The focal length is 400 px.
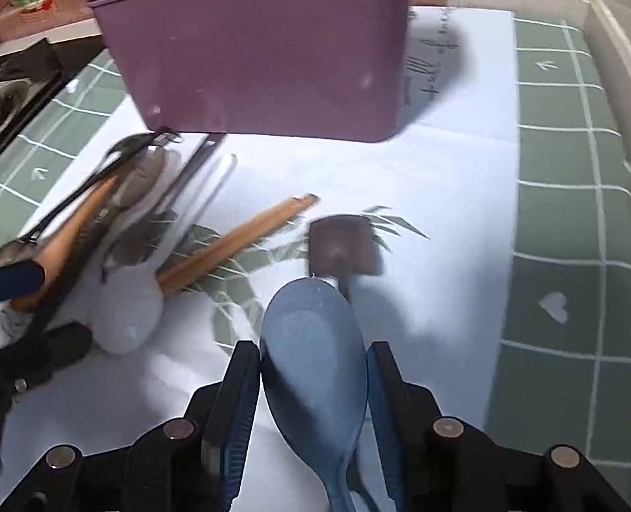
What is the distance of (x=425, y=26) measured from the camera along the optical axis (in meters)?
0.30

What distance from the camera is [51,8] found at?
0.43 meters

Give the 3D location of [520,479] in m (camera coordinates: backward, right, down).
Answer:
(-0.062, 0.040, 0.044)

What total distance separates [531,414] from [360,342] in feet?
0.29

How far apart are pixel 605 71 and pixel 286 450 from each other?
12.75 inches

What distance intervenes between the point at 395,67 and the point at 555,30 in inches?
8.14

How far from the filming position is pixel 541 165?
20.1 centimetres

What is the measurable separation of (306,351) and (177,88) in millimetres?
188

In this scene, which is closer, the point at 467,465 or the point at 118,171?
the point at 467,465

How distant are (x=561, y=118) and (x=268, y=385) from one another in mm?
235

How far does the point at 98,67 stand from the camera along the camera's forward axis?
0.30m

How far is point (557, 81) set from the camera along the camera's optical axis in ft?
0.75

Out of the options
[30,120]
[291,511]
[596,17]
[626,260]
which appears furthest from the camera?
[30,120]

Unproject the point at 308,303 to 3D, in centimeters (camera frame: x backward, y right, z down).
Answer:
(-12.1, -0.2, 1.4)

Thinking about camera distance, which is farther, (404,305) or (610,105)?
(610,105)

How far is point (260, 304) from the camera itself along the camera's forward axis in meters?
0.18

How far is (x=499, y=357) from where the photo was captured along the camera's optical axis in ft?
0.51

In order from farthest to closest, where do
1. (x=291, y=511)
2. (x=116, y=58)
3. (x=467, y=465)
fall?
(x=116, y=58) → (x=291, y=511) → (x=467, y=465)

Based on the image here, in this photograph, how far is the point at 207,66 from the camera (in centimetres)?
20.2

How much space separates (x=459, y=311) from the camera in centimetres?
16.9

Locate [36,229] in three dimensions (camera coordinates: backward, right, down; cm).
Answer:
(-21.3, -18.0, -1.6)

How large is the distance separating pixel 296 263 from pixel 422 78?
171 mm

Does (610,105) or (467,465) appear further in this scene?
(610,105)
